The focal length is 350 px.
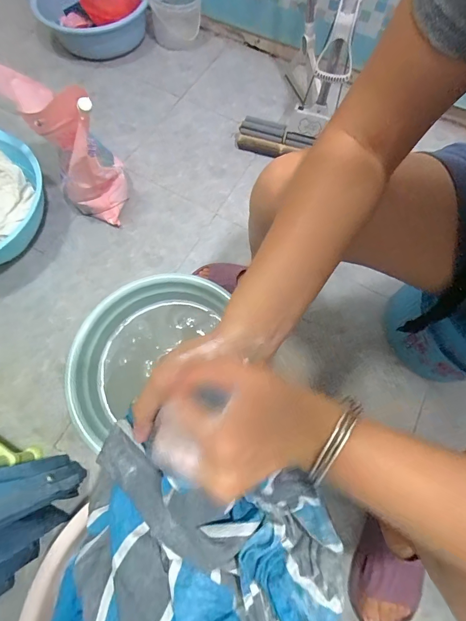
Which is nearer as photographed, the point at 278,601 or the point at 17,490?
the point at 278,601

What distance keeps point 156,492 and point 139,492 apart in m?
0.025

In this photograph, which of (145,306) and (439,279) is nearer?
(439,279)

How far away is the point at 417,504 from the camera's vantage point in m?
0.224

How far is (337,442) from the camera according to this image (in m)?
0.235

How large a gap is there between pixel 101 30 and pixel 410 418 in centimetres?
128.5

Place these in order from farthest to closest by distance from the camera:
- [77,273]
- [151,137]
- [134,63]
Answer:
[134,63], [151,137], [77,273]

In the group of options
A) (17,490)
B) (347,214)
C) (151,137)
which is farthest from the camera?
(151,137)

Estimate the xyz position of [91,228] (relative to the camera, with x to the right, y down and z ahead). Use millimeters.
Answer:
(-352, -212, 857)

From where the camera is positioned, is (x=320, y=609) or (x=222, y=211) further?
(x=222, y=211)

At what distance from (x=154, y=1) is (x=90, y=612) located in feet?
4.566

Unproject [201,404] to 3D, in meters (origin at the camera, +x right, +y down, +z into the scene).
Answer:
(-0.019, 0.055, 0.221)

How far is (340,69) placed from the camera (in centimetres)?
69.0

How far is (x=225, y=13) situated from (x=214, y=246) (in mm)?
789

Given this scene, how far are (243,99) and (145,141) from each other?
0.325 m

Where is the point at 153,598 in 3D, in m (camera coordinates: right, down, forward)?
(-0.098, 0.351, 0.489)

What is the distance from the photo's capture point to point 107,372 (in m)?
0.695

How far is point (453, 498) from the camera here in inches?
8.84

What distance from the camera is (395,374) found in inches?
30.02

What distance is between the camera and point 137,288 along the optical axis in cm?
67.9

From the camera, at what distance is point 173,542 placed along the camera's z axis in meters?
0.454

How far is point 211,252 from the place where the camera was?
0.826 metres

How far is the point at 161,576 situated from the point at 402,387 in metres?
0.552
